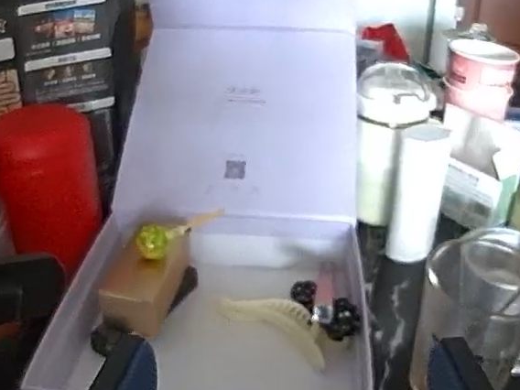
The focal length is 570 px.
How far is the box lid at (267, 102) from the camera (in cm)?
57.5
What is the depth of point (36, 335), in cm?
43.3
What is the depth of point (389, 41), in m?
0.92
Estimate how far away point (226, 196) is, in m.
0.51
